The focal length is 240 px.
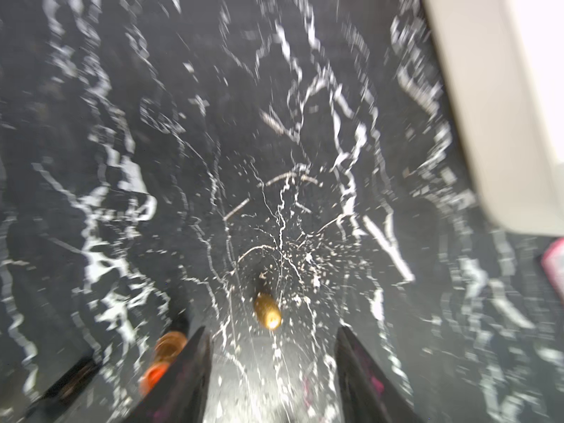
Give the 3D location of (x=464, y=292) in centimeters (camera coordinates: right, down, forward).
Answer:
(19.7, 8.2, 26.3)

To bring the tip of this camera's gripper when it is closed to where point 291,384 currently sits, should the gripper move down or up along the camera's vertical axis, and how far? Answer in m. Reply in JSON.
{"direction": "down", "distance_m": 0.093}

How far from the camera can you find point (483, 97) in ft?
0.748

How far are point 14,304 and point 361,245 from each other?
11.08 inches

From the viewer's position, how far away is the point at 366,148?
0.246 meters

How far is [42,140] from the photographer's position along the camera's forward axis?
0.176 metres

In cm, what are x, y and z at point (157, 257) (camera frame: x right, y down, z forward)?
(-10.2, 3.5, 19.1)

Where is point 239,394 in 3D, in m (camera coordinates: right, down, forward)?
(-0.036, 0.143, 0.200)

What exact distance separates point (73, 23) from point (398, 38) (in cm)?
31.5

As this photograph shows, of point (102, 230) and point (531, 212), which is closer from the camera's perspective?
point (102, 230)

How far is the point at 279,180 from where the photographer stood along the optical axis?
0.725 feet

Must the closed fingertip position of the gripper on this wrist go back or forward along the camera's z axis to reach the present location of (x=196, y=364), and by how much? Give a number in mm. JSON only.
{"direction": "back", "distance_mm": 23}

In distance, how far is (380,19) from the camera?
10.30 inches

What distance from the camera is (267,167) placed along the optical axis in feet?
0.718

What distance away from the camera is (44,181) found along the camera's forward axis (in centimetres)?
17.5

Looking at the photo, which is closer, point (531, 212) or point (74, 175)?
point (74, 175)

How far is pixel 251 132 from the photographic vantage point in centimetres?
21.8

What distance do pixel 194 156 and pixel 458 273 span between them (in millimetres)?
295

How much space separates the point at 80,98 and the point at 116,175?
0.064 m

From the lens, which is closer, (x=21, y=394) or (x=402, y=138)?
(x=21, y=394)

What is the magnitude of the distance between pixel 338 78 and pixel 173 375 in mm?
263

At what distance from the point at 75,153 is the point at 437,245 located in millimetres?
347

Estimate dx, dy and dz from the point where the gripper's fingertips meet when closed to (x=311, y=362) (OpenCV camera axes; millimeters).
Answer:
(28, 79, 120)

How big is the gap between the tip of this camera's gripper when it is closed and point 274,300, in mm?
111

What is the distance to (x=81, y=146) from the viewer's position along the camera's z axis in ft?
0.599
